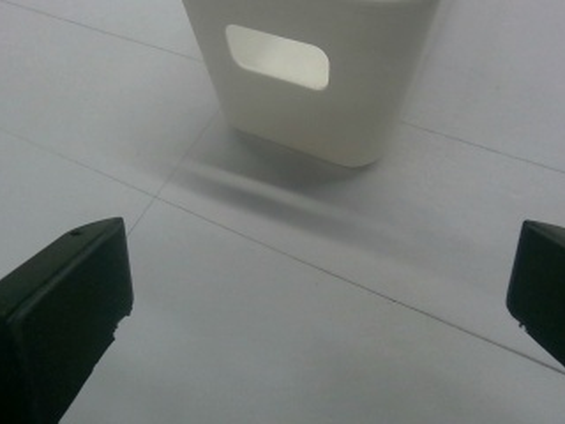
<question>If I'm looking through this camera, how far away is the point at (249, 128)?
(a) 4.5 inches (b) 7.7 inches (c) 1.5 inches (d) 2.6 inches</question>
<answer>b</answer>
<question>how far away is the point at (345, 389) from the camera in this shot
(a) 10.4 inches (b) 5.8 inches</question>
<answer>b</answer>
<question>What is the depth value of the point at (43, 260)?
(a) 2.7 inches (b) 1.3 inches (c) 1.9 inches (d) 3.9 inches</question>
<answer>a</answer>
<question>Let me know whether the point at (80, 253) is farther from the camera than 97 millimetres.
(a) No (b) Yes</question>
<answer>a</answer>
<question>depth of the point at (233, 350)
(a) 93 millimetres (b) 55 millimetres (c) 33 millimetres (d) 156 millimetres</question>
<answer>d</answer>
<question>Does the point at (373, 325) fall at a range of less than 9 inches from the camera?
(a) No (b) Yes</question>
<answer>b</answer>
